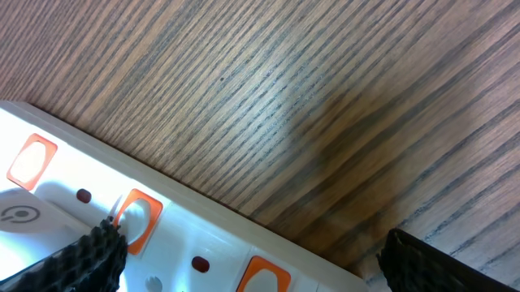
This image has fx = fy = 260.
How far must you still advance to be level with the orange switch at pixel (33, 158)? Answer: ~2.5 centimetres.
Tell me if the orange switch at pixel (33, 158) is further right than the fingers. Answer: No.
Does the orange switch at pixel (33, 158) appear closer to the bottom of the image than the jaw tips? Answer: No.
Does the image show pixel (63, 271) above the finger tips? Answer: No.
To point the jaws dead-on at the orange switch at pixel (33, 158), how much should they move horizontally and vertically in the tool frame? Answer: Left 9.4 centimetres, then up 2.0 centimetres.
